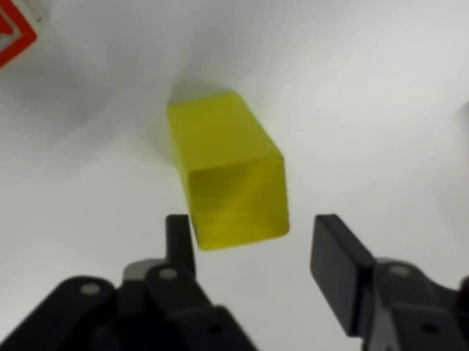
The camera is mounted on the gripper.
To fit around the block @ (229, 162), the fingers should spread 2.9 cm.
